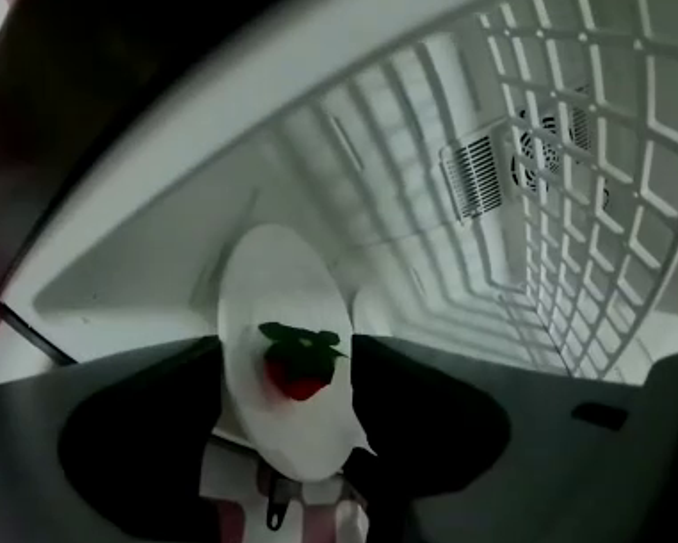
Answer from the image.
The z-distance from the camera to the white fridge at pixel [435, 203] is 268 mm.
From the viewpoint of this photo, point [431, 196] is 261 mm away.
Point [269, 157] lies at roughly 214 mm from the camera.
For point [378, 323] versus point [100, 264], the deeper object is point [378, 323].
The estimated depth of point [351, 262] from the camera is 315 mm.
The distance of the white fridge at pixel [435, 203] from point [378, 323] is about 150 mm.
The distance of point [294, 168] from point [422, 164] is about 119 mm.
